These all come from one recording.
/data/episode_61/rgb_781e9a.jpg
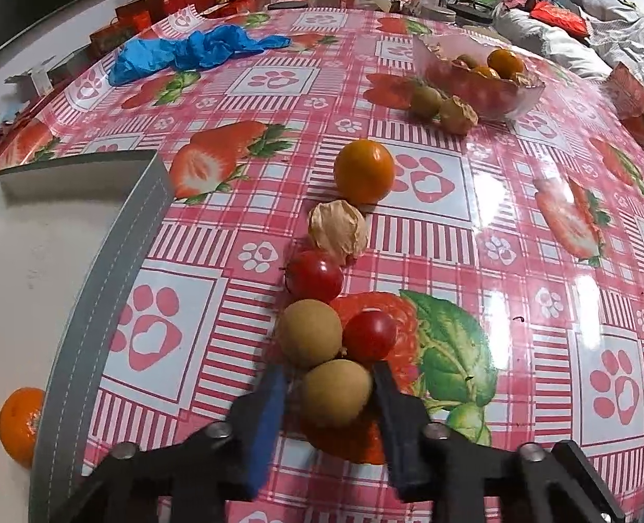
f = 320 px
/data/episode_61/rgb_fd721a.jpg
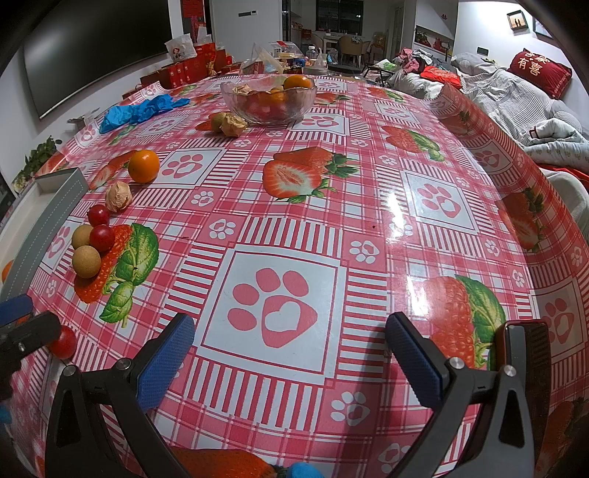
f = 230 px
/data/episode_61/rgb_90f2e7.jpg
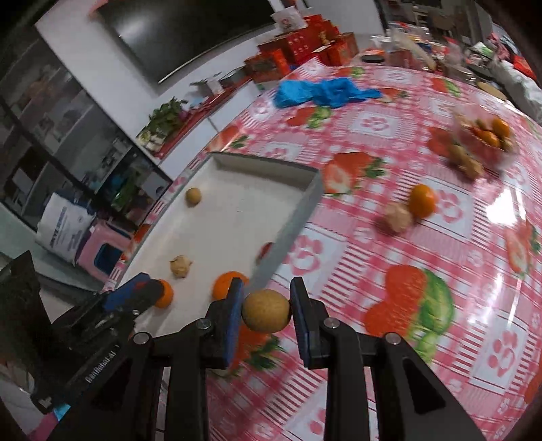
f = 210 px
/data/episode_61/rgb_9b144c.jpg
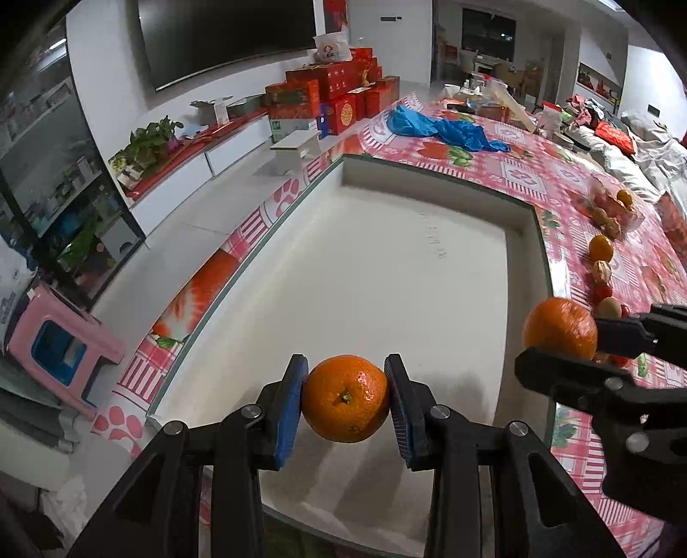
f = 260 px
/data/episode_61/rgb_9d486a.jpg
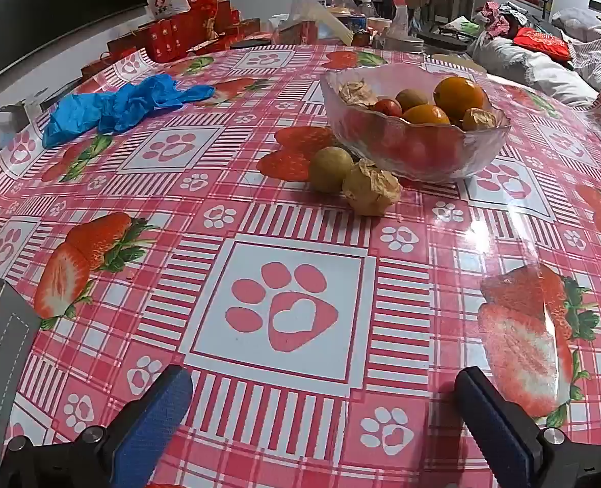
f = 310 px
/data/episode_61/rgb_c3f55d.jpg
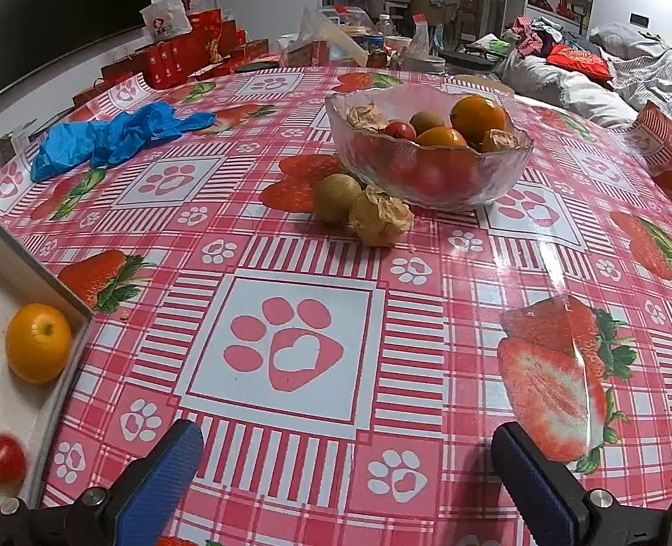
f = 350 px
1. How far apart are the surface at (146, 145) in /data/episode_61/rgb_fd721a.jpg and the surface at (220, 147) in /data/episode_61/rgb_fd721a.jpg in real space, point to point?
roughly 13.4 centimetres
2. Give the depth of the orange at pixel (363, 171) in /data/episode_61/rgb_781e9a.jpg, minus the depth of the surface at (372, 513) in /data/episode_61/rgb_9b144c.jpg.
4.9 centimetres
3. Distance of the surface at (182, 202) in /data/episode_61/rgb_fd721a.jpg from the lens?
roughly 17.1 centimetres
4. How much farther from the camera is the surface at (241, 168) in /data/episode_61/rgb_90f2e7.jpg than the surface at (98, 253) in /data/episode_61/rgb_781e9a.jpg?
20.0 centimetres
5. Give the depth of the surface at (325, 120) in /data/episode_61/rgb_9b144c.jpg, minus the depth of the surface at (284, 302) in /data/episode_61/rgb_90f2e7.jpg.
153.6 centimetres
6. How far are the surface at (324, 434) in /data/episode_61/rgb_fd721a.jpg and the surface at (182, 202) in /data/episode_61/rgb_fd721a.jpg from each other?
roughly 18.9 centimetres
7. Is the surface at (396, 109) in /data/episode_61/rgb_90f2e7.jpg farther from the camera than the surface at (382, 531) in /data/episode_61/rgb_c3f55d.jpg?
yes
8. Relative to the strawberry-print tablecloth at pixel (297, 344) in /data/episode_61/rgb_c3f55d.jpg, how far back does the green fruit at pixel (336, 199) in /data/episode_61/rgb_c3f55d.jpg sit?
roughly 3.8 centimetres
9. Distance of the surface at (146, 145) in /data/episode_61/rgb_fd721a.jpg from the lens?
roughly 24.8 centimetres
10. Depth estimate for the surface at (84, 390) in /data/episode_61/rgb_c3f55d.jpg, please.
roughly 11.8 centimetres
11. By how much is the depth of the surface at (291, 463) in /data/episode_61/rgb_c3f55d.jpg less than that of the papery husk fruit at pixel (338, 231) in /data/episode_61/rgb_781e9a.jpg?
4.2 centimetres
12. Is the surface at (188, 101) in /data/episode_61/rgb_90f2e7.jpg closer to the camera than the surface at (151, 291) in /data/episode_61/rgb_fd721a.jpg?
no
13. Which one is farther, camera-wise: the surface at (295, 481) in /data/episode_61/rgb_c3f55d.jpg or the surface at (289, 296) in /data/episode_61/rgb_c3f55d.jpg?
the surface at (289, 296) in /data/episode_61/rgb_c3f55d.jpg
